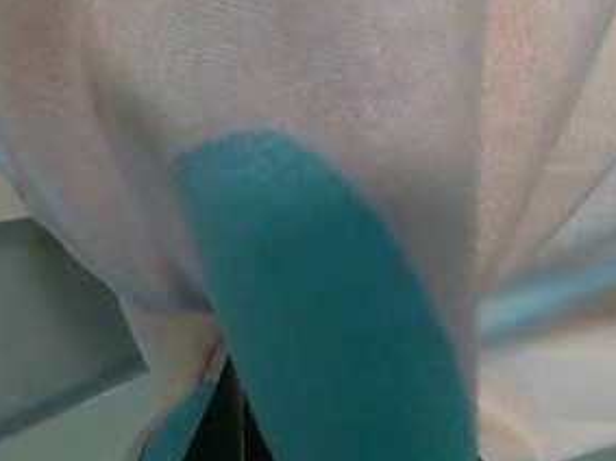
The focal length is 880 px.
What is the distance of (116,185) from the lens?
8.1 centimetres

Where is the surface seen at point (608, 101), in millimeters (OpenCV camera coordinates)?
(31, -13, 94)

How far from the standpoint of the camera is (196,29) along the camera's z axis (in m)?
0.065

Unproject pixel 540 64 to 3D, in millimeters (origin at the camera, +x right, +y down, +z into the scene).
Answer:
(20, -15, 79)

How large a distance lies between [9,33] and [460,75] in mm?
39

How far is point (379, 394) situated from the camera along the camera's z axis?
61mm

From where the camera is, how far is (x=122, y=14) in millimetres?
68

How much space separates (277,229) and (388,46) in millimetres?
16

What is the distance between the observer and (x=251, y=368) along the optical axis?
6.5 centimetres

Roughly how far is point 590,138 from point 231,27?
0.046 meters

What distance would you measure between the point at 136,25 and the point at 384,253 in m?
0.026

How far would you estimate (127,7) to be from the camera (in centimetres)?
6.8

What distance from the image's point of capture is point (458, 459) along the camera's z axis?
6.4cm

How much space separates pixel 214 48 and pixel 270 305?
0.063 feet

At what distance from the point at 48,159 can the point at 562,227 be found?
2.19 inches

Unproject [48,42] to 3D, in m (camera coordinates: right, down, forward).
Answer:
(-0.022, -0.016, 0.075)

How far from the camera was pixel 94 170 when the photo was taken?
0.080 m

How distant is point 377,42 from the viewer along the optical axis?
0.064m
